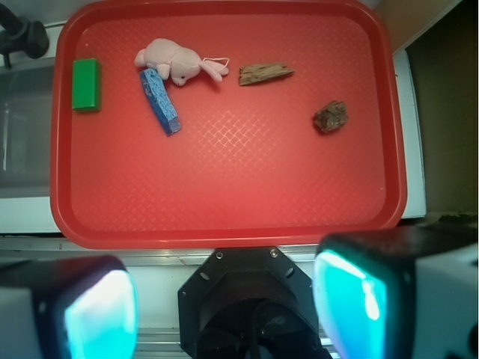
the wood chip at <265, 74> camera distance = 303 millimetres
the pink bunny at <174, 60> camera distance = 293 millimetres
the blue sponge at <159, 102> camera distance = 291 millimetres
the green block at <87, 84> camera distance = 299 millimetres
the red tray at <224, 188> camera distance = 304 millimetres
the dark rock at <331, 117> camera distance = 298 millimetres
